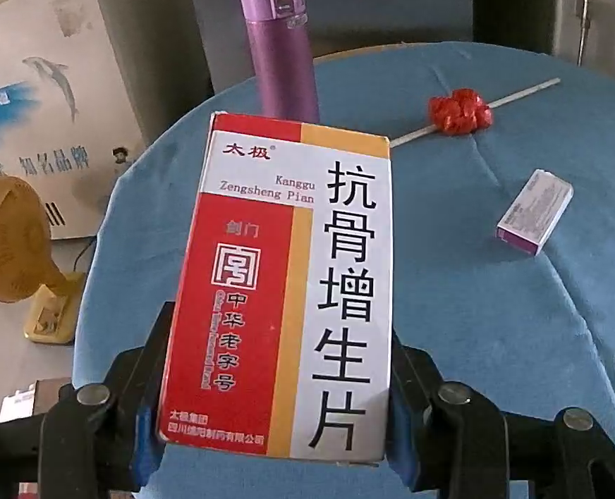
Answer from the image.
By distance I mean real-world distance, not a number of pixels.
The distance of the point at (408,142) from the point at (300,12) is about 20.3 centimetres.
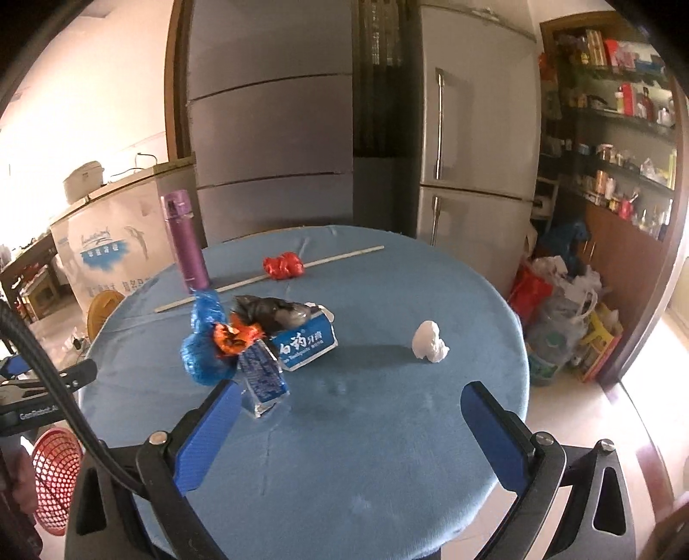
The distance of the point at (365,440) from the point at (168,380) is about 31.6 centimetres.
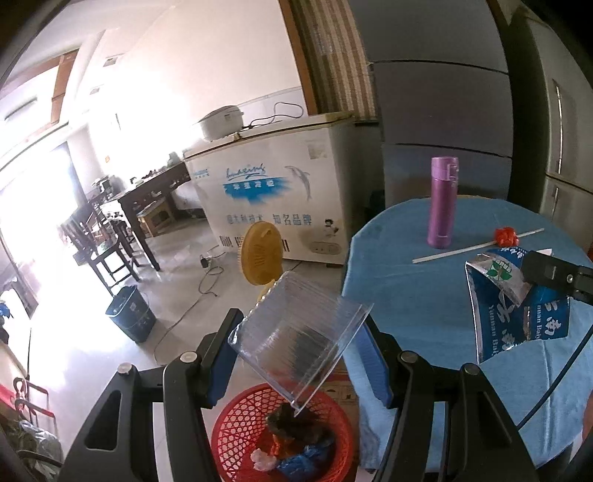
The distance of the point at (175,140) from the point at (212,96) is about 83.1 centimetres.
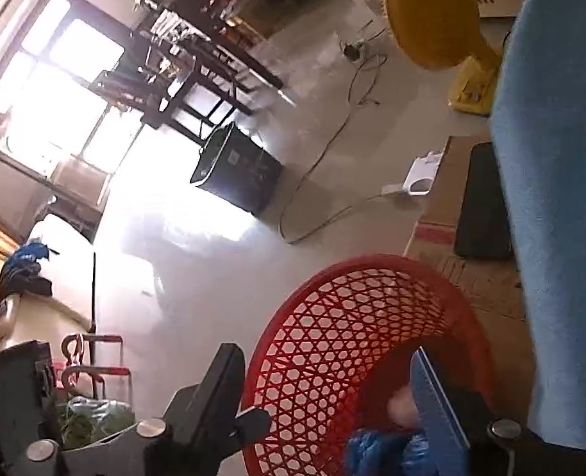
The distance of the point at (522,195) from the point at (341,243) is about 99.6 centimetres.
